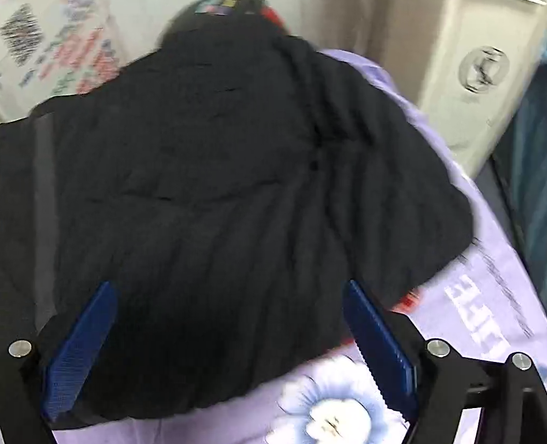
What's the front-to-back distance from the surface at [302, 433] to the surface at [301, 9], relative to the camera? Answer in a sentence.
My estimate is 74.9 centimeters.
What's the front-to-back distance from the surface at [386, 342] to the surface at [268, 98], relative to the camera? Answer in a sentence.
My estimate is 16.7 centimeters.
Where along the depth axis is the surface at [179, 66], counting from the camera? Answer in a sentence.
The surface at [179, 66] sits about 24.9 centimeters away.
Checking: how far is the surface at [5, 91] from my camera right now? Answer in a sentence.
I'd say 47.1 centimeters.
How far is the surface at [370, 108] located from the surface at [301, 9]? Tell me briefly.
Straight line: 101.4 centimeters.
What's the depth of the surface at [370, 108] in this frame? Answer in a sentence.
I'd say 25.6 centimeters.
